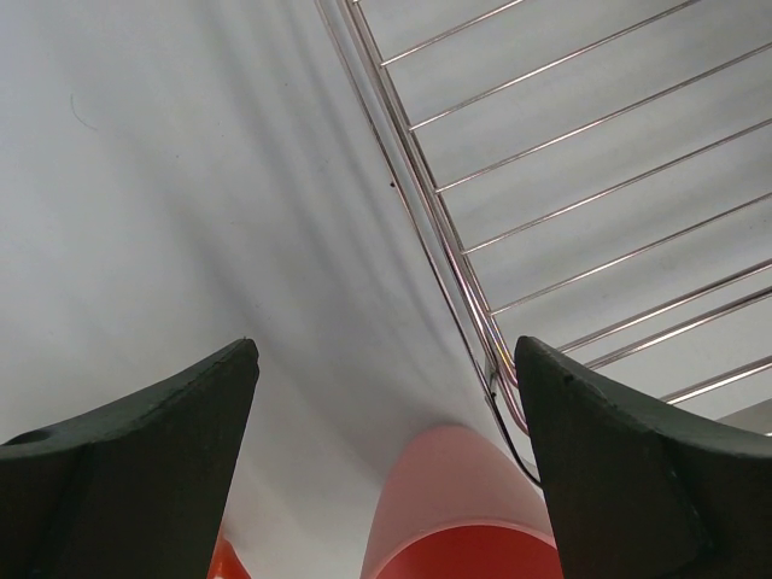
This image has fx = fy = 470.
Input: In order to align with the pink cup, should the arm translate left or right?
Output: right
